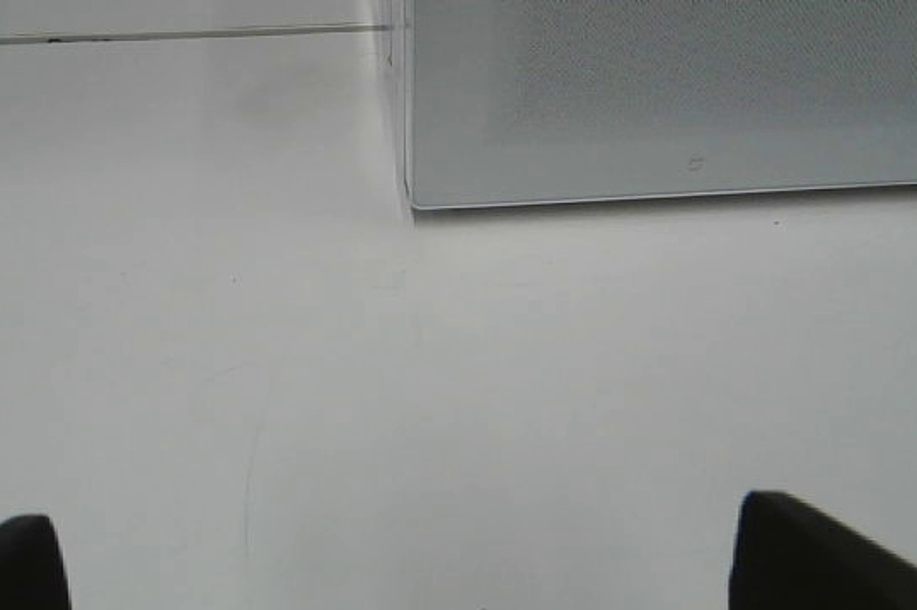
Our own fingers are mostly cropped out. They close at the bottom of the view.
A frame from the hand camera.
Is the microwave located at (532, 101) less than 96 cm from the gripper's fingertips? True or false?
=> True
